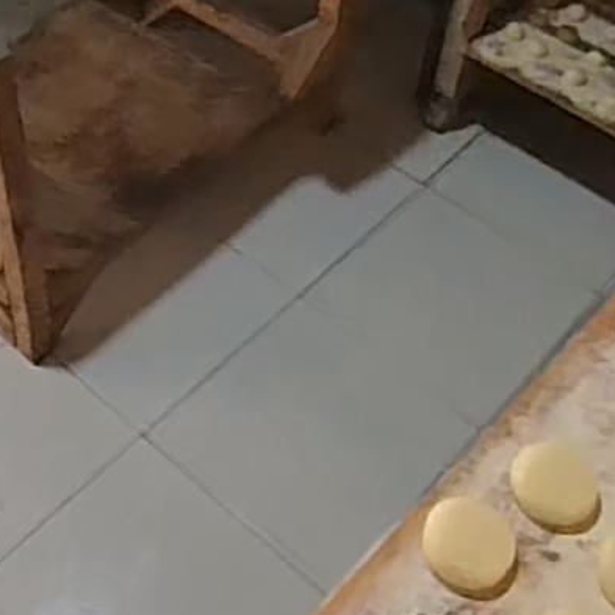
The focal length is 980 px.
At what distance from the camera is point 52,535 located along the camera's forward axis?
1.49 m

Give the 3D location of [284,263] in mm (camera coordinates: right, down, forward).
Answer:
(-48, -88, 1923)

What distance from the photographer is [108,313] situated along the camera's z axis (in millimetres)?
1721

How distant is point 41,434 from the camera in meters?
1.55

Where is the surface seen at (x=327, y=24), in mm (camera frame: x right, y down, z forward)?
(39, -554, 1889)

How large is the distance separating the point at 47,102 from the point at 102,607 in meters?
0.90

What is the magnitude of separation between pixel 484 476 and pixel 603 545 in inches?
2.78

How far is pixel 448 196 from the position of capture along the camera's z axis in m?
2.04

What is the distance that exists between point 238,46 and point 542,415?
155.4cm

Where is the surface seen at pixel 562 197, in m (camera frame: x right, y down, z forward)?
(0.514, -0.225, 2.031)

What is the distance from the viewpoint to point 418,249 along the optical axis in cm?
202.7

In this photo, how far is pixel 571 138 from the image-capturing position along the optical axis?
2.20 meters

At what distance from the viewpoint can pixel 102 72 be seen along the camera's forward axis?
186.0 centimetres

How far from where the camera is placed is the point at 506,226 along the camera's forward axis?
2.04m

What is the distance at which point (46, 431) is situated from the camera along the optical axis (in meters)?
1.55

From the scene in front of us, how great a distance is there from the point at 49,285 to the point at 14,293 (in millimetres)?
62

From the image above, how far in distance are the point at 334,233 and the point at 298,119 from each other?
0.820 ft
